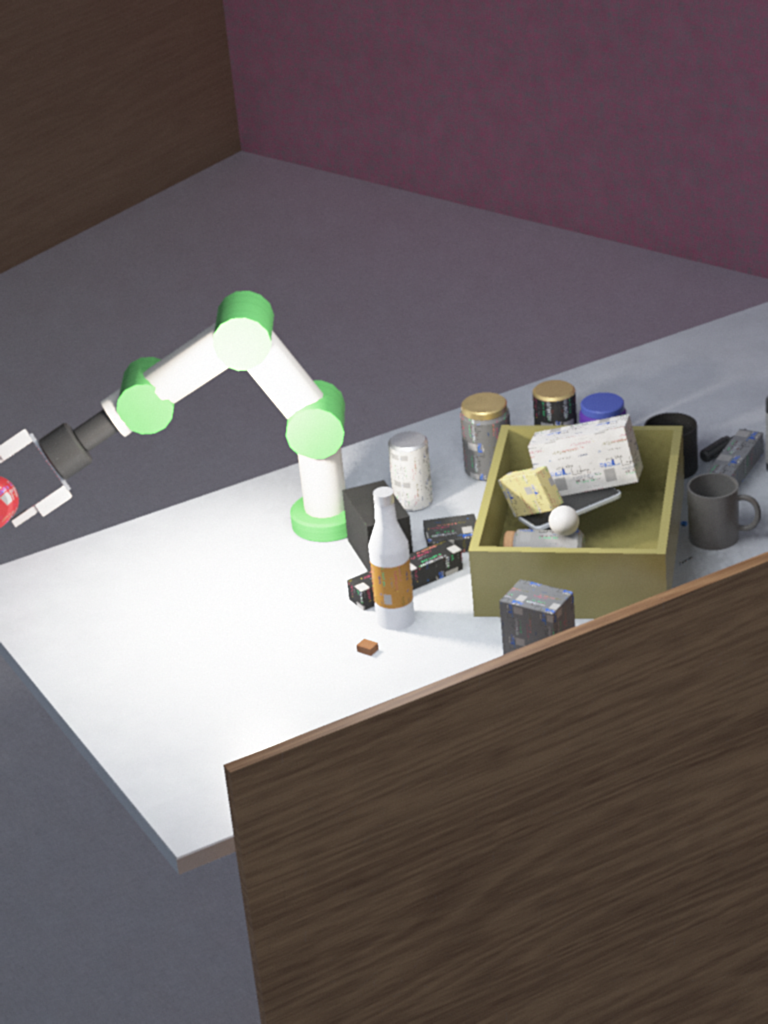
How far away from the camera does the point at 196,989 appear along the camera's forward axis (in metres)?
4.527

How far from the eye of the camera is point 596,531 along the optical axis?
3.998 meters

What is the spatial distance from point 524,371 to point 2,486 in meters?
2.744

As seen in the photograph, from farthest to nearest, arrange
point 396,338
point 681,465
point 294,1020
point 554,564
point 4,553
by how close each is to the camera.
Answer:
1. point 396,338
2. point 4,553
3. point 681,465
4. point 554,564
5. point 294,1020

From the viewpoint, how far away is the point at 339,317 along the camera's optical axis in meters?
6.931

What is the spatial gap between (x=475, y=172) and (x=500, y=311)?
0.742 meters

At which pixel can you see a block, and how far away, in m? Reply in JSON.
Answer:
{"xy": [367, 647], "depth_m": 3.742}

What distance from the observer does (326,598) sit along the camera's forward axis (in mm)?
3898

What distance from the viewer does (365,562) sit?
12.974 ft

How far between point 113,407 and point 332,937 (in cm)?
118.7

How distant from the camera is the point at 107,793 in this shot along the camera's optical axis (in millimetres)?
5076

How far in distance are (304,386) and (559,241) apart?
342.2 cm

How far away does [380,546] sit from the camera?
373.1 cm

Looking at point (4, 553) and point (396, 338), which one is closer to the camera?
point (4, 553)

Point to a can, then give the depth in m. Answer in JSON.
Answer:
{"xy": [410, 470], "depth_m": 4.065}

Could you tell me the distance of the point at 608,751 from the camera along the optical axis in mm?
3290

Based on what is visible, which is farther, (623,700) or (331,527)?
(331,527)

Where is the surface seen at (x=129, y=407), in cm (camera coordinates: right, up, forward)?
(-41.8, 17.1, 403.0)

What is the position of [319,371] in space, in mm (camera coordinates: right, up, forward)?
(-175, 381, 6652)
